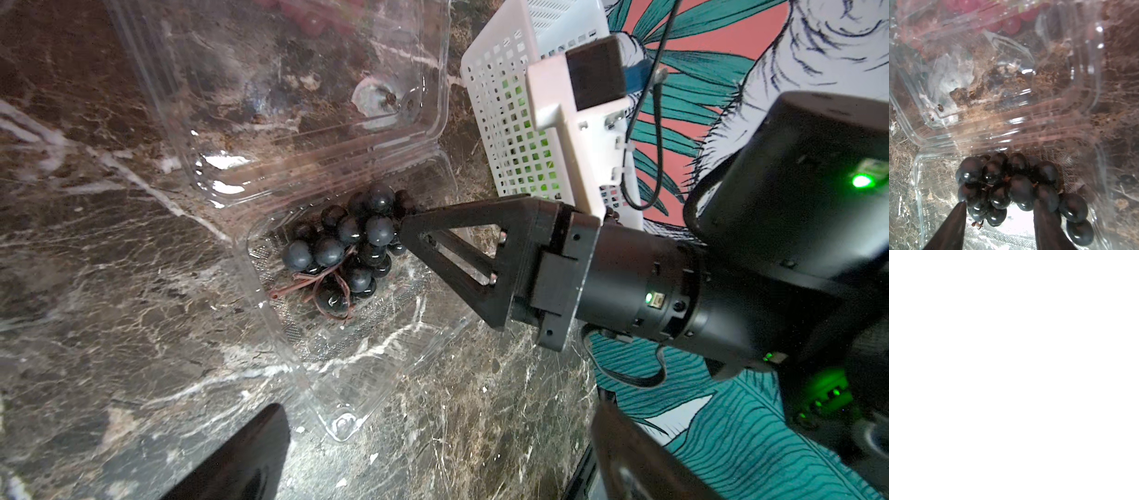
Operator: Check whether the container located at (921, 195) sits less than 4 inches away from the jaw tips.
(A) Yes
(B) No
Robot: B
